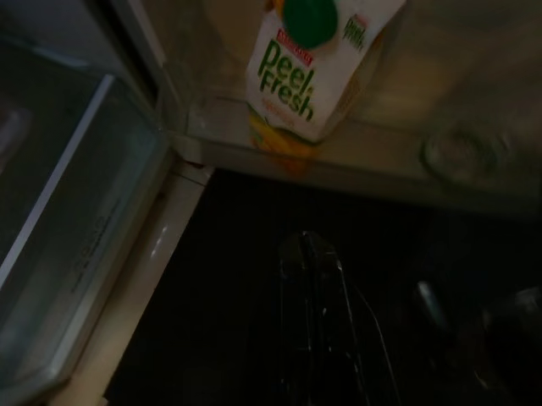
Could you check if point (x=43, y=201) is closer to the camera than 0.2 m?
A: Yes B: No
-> B
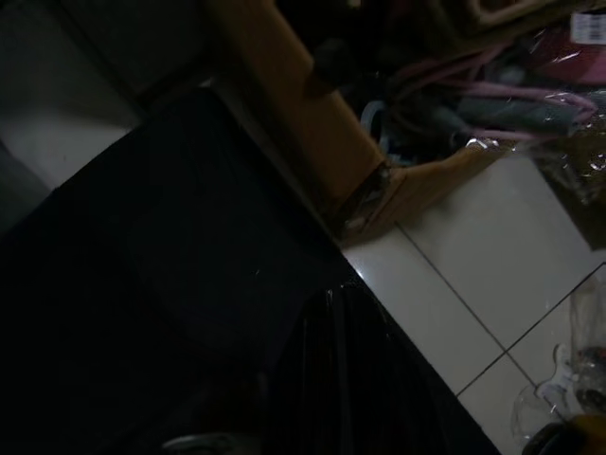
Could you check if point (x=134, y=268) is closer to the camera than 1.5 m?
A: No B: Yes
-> B
